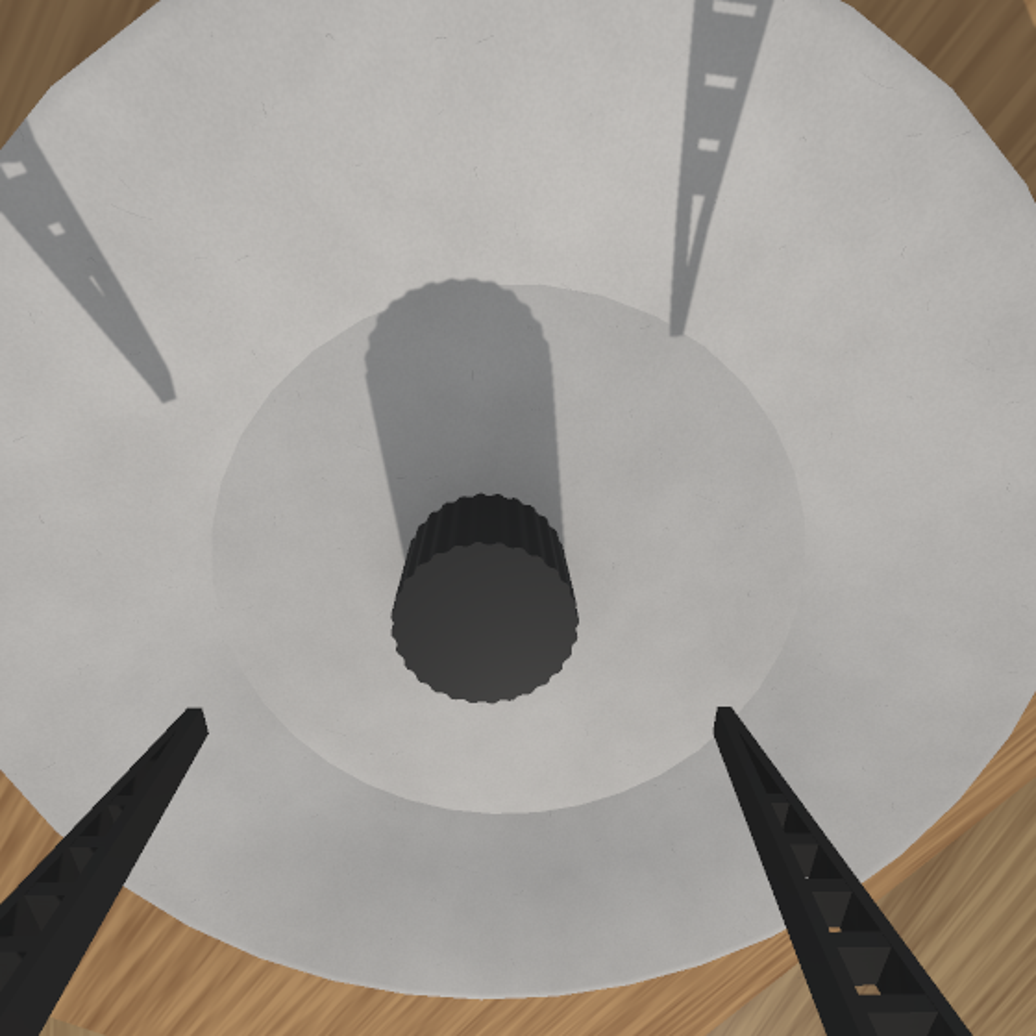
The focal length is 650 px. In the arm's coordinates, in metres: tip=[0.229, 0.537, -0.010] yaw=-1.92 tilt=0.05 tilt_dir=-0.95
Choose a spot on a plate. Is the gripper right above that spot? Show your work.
Plate: at (565, 341)
Where the gripper would land: (463, 681)
Offset right in the picture ~ 0.023 m
Offset up in the picture ~ 0.071 m
Picture right, in the arm's axes = (cos(yaw), sin(yaw)) = (cos(-1.92), sin(-1.92)) = (-0.342, -0.940)
Picture up, in the arm's axes = (-sin(yaw), cos(yaw)) = (0.940, -0.342)
Move = offset right * picture right + offset up * picture up = 0.023 * (-0.342, -0.940) + 0.071 * (0.940, -0.342) = (0.059, -0.046) m
Goal = tip + move = (0.229, 0.537) + (0.059, -0.046) = (0.288, 0.491) m
Distance to move = sqrt(0.059**2 + (-0.046)**2) = 0.075 m
Lined up (within 0.02 m)? 0.075 >= 0.02, so no
